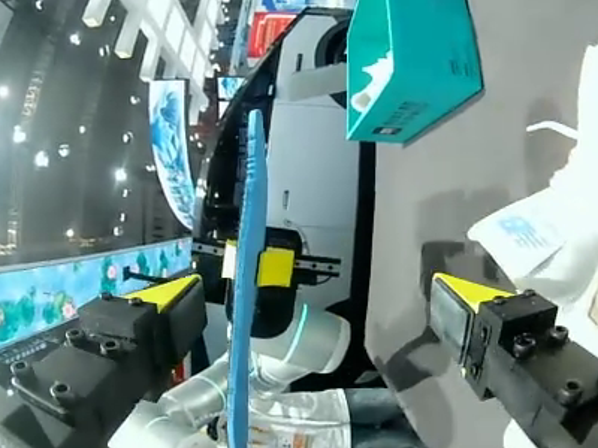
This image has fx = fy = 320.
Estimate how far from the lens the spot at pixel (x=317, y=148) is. Seen from the camera, the spot at pixel (x=317, y=148) lies at a depth of 2.63 metres.
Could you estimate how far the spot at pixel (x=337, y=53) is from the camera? By my estimate, the spot at pixel (x=337, y=53) is 2.64 metres from the camera.
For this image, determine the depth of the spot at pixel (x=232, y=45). The camera sees the spot at pixel (x=232, y=45) at a depth of 6.57 metres.
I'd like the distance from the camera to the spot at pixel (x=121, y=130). The z-distance from the camera to the spot at pixel (x=121, y=130) is 5.90 metres.
